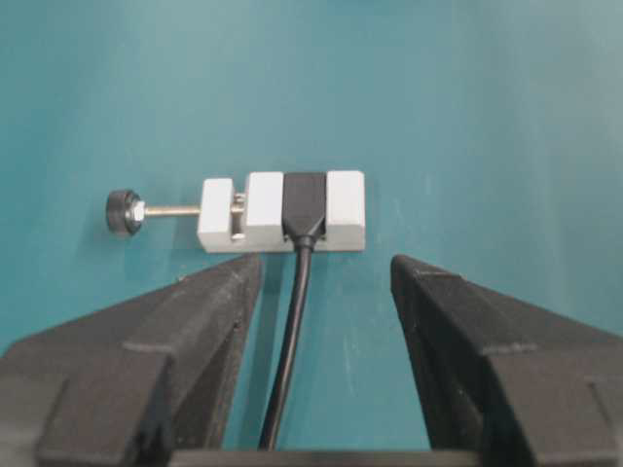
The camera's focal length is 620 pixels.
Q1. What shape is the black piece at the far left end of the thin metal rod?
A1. It is round, like a short cylinder.

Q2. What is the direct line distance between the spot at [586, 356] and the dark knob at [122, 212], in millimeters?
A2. 180 millimeters

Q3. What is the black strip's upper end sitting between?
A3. It is sitting between two white blocks.

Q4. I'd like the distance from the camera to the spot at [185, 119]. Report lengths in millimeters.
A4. 283 millimeters

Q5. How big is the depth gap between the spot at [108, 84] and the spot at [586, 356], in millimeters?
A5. 207 millimeters

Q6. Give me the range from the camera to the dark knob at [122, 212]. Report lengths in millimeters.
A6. 232 millimeters

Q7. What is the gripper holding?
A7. Nothing

